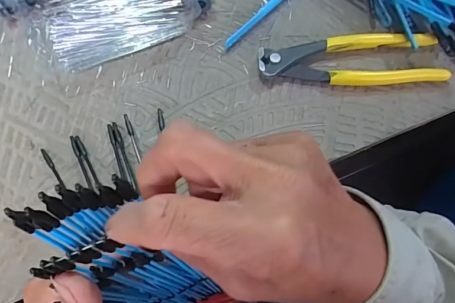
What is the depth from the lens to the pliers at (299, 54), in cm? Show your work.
Opposite edges: (258, 68), (447, 69)
Actual size parallel to the image plane ~ 17.0 cm
Apparent size = sqrt((447 - 258)**2 + (69 - 68)**2) = 189 px
Focal length ~ 360 px
Depth = focal length * actual size / apparent size = 360 * 17.0 / 189 = 32.4 cm
